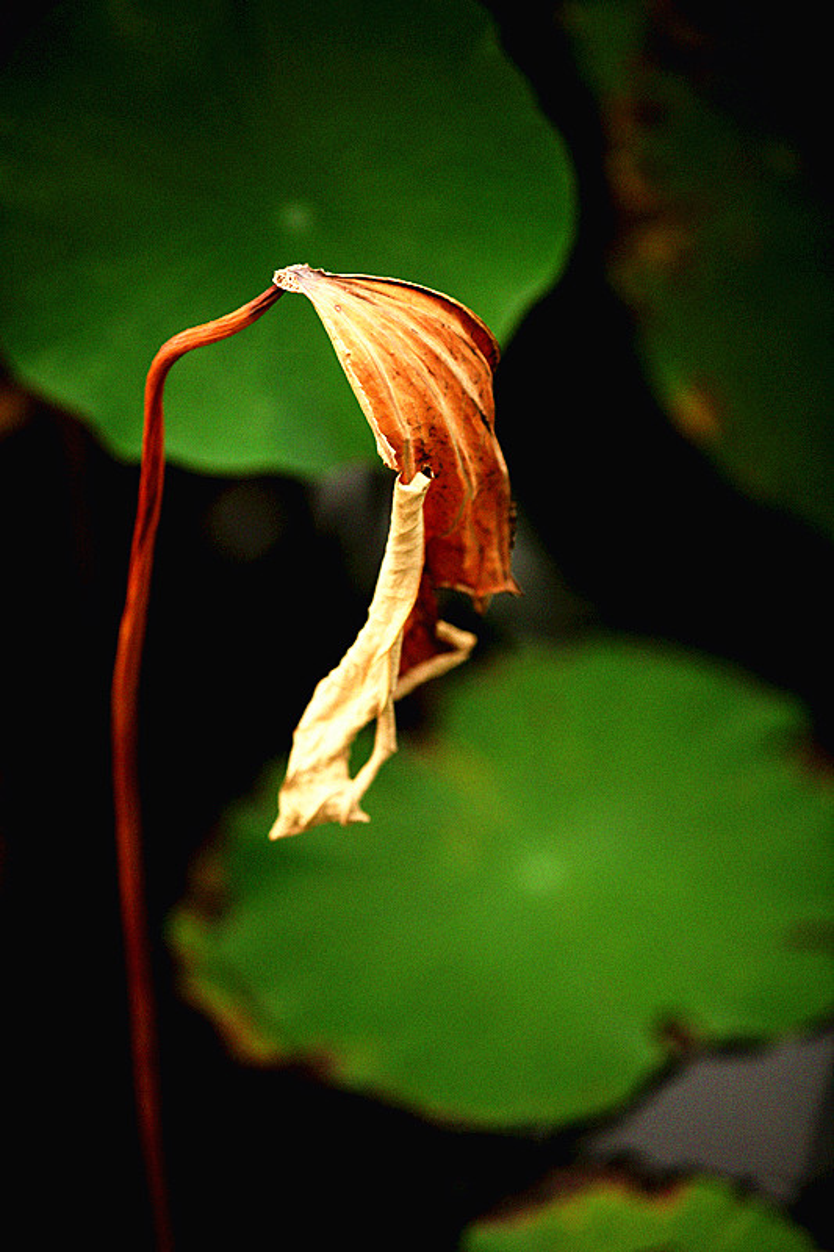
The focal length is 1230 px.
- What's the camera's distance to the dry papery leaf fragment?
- 0.417 m
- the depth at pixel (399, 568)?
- 0.380 m
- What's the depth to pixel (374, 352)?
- 0.379 m
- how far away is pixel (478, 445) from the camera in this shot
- 0.411 m
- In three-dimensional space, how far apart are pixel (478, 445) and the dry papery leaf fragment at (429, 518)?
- 0.030 m
